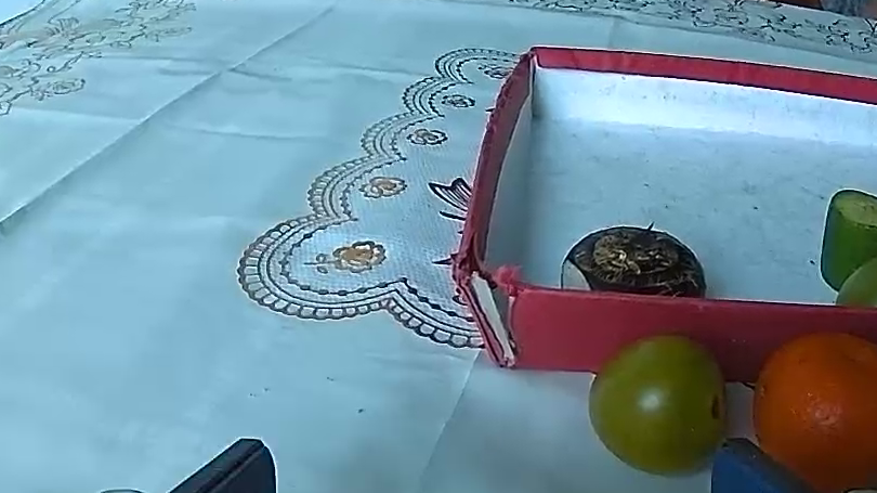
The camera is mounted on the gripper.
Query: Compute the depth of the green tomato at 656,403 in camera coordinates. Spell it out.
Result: One hundred eighty-four millimetres
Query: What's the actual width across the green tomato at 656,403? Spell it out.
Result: Thirty-three millimetres
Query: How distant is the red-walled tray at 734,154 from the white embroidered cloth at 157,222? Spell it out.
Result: Two hundred forty-nine millimetres
